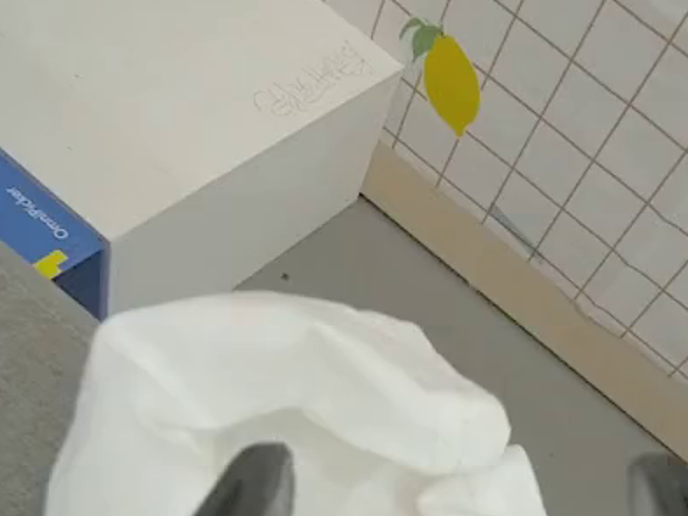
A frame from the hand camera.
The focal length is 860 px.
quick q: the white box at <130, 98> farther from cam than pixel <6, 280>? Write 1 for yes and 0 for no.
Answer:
1
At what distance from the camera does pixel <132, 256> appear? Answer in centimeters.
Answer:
54.7 cm
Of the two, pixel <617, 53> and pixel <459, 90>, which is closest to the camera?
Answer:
pixel <617, 53>
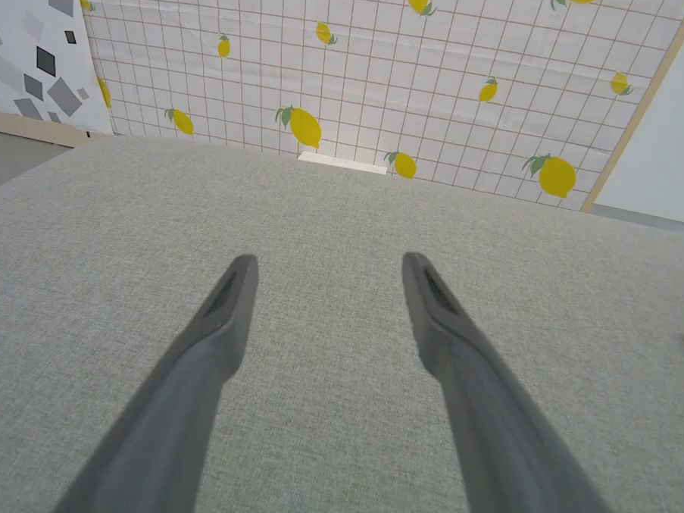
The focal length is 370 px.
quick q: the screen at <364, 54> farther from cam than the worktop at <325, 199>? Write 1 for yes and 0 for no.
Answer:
1
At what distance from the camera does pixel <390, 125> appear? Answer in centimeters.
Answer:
85.3 cm
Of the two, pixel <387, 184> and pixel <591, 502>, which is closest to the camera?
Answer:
pixel <591, 502>
